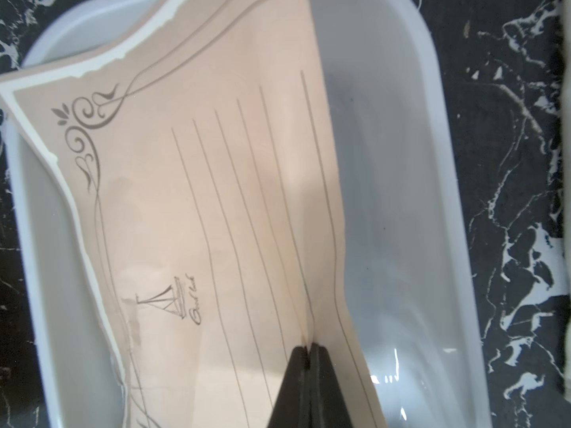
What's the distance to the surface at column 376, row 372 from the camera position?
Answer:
15.0 cm
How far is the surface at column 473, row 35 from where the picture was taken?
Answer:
13.6 cm
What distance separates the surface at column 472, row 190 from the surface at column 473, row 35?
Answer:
8.0 cm
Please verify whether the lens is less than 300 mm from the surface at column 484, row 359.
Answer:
yes
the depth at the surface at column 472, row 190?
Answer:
14.0 cm
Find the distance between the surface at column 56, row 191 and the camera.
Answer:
13.1 cm
